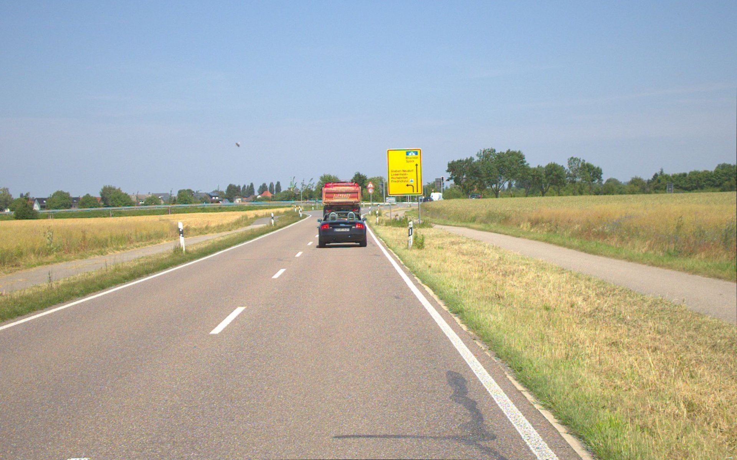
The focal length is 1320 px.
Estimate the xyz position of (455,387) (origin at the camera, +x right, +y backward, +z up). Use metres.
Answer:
(0.76, -11.20, -1.37)

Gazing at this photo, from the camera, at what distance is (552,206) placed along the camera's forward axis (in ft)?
240

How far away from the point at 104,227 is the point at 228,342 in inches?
1903

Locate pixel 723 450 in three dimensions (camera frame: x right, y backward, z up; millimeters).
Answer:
(2178, -8016, -1367)

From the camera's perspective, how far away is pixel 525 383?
11394 millimetres

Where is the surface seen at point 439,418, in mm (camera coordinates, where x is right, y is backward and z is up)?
(530, -9515, -1386)

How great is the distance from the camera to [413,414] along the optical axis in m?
9.57

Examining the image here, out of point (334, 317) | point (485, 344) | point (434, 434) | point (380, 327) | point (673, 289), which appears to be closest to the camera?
point (434, 434)

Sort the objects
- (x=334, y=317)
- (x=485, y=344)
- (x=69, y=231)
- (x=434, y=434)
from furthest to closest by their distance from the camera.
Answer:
(x=69, y=231) → (x=334, y=317) → (x=485, y=344) → (x=434, y=434)

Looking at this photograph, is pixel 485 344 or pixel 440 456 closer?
pixel 440 456

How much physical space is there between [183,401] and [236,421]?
1098 mm

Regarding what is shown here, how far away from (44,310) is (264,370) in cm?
910

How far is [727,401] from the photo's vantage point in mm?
10653

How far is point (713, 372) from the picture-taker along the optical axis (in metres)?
13.1

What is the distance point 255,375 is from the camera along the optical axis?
1173 cm

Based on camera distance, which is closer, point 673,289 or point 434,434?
point 434,434

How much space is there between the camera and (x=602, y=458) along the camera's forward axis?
7952 mm

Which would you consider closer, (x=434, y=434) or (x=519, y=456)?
(x=519, y=456)

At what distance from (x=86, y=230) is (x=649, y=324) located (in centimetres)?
4307

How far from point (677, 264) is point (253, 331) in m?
19.6

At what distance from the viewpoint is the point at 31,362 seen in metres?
13.0

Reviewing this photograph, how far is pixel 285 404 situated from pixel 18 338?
21.7ft

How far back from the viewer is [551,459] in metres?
8.09
